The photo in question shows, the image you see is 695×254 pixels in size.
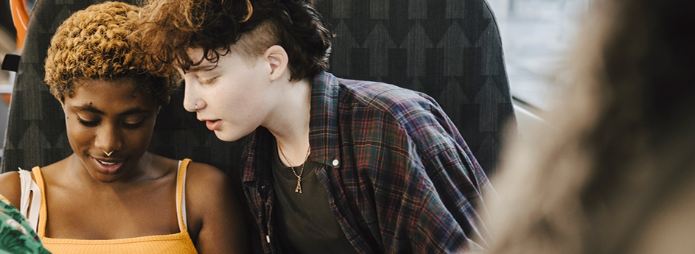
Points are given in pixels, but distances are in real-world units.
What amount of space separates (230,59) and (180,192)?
0.34 meters

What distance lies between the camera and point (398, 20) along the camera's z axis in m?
1.40

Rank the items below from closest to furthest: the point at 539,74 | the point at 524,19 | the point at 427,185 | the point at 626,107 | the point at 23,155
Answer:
the point at 626,107 → the point at 539,74 → the point at 427,185 → the point at 23,155 → the point at 524,19

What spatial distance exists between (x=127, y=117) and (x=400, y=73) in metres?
0.54

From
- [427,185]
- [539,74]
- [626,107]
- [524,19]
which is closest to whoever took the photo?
[626,107]

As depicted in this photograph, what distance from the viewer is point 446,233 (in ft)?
3.44

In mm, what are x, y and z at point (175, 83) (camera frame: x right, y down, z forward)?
(-322, -81, 1280)

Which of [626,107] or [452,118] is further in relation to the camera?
[452,118]

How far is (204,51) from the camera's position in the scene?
42.3 inches

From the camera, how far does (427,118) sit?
3.77ft

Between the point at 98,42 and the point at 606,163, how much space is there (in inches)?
44.1

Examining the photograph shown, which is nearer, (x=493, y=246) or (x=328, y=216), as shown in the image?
(x=493, y=246)

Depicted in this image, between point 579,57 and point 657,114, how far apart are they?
0.09 ft

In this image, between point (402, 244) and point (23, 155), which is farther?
point (23, 155)

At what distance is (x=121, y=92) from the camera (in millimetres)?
1210

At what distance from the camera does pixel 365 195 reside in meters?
1.14

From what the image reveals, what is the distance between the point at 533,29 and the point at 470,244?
107 cm

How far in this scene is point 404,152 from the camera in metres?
1.09

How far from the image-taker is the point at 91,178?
4.31 feet

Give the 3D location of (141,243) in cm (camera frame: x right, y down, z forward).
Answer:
(-38, 22, 126)

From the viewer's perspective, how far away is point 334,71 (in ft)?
4.52

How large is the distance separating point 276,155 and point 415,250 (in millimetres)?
331

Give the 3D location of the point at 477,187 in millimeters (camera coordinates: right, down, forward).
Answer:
(204, 96, 1129)
